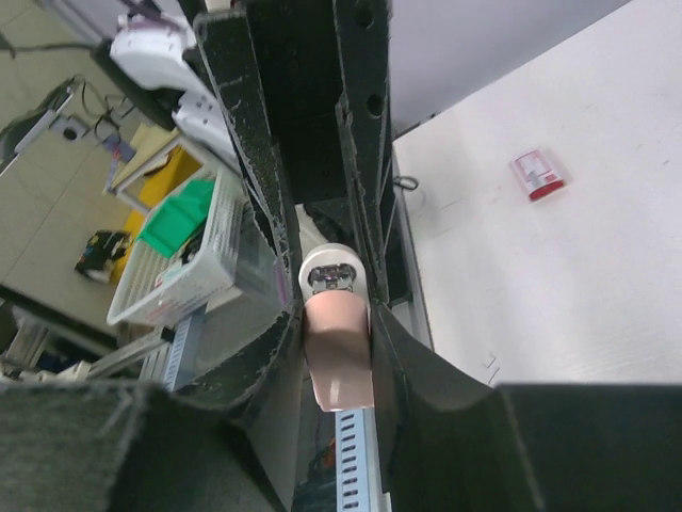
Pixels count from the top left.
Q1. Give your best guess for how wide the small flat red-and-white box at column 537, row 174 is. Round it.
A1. About 4 centimeters, judging by the image.

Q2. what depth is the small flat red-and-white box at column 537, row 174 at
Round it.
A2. 47 centimeters, roughly.

